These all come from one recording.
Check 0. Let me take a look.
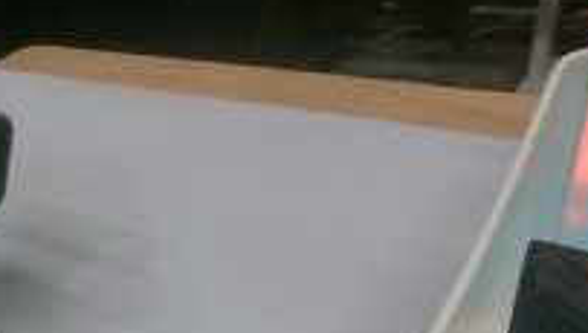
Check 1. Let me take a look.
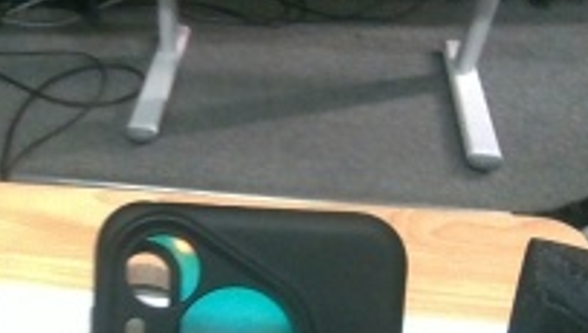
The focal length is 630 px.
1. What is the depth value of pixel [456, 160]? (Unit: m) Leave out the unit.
1.51
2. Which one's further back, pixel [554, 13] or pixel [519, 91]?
pixel [554, 13]
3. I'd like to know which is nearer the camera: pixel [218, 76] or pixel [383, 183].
pixel [383, 183]
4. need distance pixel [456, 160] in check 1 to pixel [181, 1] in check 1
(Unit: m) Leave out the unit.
0.98
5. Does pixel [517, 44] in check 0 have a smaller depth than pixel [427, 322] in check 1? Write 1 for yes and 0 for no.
0
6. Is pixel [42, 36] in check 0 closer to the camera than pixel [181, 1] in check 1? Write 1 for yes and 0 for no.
1
